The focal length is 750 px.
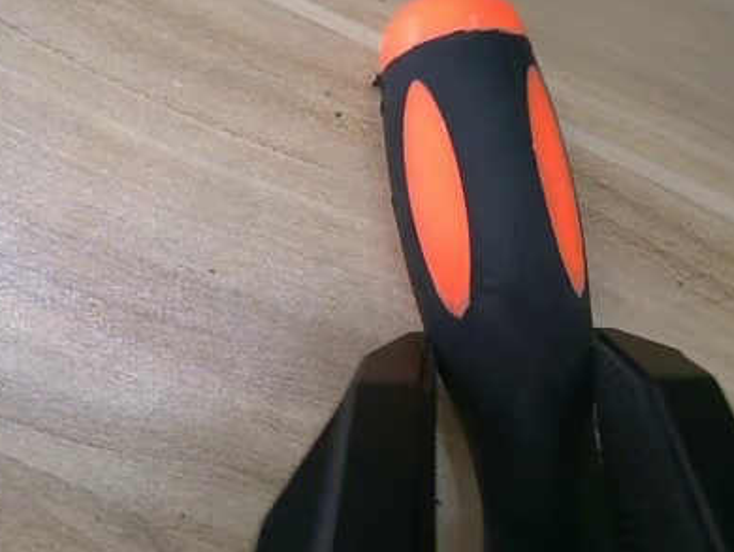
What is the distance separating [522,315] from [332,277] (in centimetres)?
3.4

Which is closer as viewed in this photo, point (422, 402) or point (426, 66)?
point (422, 402)

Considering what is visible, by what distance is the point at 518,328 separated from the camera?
3.65 inches

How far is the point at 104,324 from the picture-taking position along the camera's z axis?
0.11m

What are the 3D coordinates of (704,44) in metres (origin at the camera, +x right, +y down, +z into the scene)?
(0.061, -0.042, 0.129)

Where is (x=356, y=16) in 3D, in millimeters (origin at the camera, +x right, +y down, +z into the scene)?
(-2, -45, 129)

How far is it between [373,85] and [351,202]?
0.069 feet

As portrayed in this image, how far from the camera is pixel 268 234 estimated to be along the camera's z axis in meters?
0.12

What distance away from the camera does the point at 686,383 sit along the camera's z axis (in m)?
0.07

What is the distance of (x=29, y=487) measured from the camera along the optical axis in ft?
0.35

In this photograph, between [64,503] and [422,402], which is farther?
[64,503]

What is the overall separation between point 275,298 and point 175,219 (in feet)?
0.07

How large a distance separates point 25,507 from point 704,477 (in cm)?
9.0

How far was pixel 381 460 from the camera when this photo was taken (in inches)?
2.74

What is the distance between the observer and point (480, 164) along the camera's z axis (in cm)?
9.7

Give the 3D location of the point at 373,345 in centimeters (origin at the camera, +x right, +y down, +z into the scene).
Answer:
(0.1, 1.1, 11.3)

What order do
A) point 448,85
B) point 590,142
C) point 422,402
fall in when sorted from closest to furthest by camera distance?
point 422,402 < point 448,85 < point 590,142

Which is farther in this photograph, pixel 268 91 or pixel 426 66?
pixel 268 91

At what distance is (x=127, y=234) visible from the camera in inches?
4.63

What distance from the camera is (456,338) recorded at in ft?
0.32

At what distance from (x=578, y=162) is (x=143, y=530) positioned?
8.7 centimetres

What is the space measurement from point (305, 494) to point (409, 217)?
0.148 ft

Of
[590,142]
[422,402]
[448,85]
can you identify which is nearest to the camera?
[422,402]
